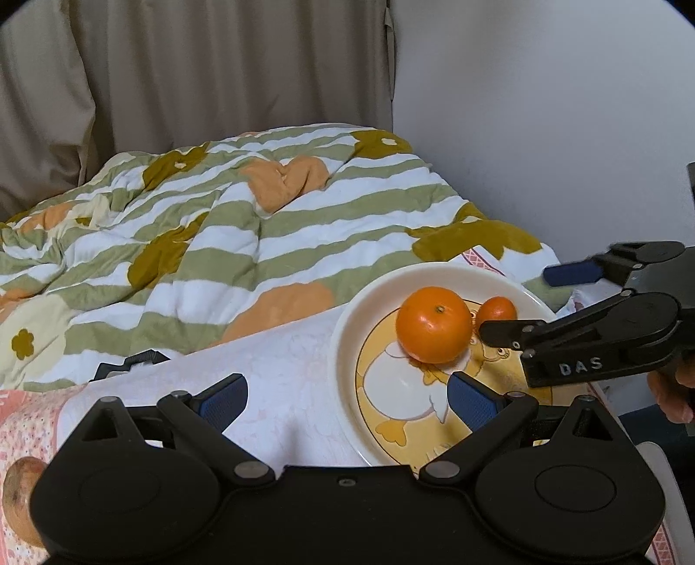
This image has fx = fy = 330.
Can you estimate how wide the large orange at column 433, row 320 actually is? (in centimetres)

5.7

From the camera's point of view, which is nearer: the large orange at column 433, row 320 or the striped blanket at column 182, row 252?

large orange

